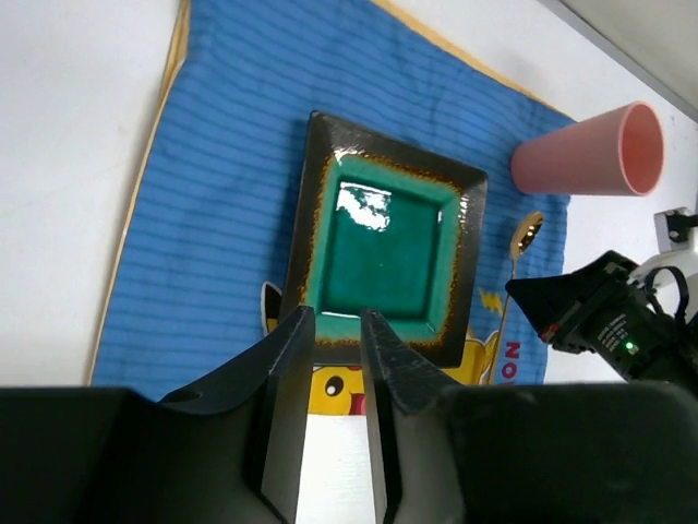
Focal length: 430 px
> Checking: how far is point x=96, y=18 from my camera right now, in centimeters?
28.6
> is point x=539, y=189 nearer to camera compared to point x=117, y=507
No
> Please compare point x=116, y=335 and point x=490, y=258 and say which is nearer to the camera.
point x=116, y=335
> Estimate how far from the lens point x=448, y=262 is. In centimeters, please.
43.4
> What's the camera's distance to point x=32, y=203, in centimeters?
27.3
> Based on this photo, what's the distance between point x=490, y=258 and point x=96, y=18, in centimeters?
40.9
